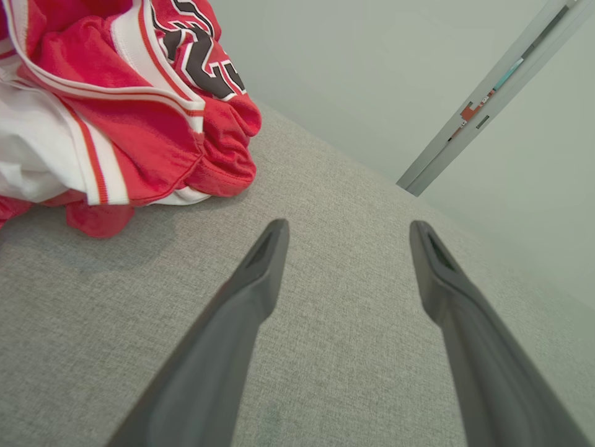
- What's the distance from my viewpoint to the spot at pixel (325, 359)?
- 205mm.
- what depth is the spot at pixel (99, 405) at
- About 151mm.
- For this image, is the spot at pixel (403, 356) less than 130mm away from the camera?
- No
